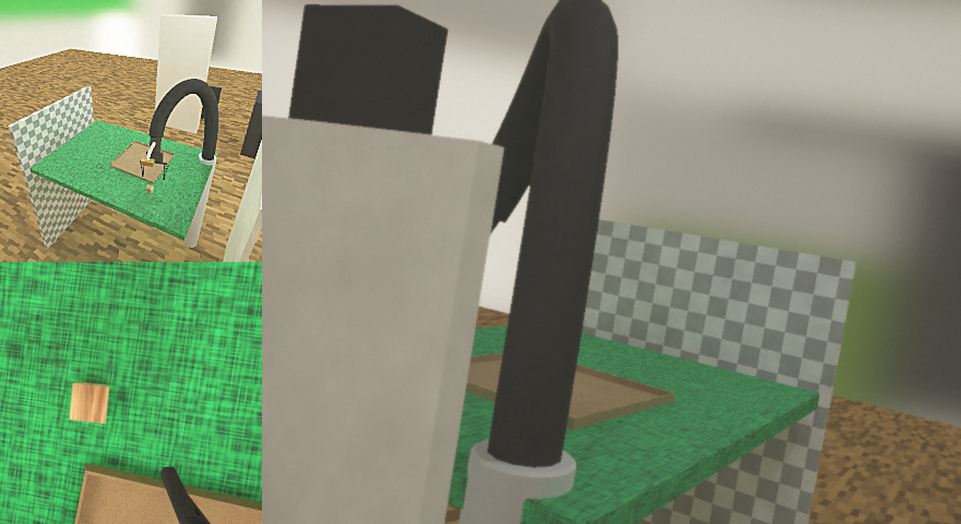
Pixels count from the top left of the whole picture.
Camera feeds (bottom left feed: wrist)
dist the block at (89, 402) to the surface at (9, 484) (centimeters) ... 10
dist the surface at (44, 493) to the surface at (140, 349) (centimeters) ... 13
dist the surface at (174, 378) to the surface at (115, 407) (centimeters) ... 5
